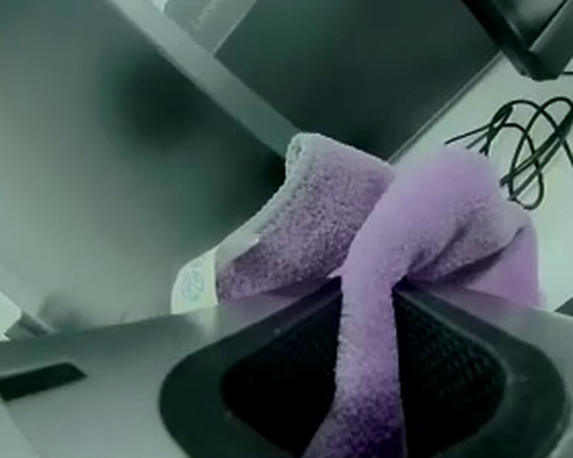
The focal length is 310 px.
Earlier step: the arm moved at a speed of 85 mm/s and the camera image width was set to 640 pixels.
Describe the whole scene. A fuzzy purple cloth with a pale tag at one end is bunched up at the gripper, with part of it hanging down in front. Behind it are large dark grey panels, one with faint lettering near the top. A looped black cable lies on a pale surface at the right.
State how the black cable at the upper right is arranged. Loosely coiled in loops
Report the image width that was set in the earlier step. The image width was set to 640 pixels.
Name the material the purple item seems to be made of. Soft, fuzzy fabric
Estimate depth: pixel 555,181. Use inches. Pixel 555,181 sits about 6.2 inches away.
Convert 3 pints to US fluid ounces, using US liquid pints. 3 US liquid pints is 48 US fluid ounces.
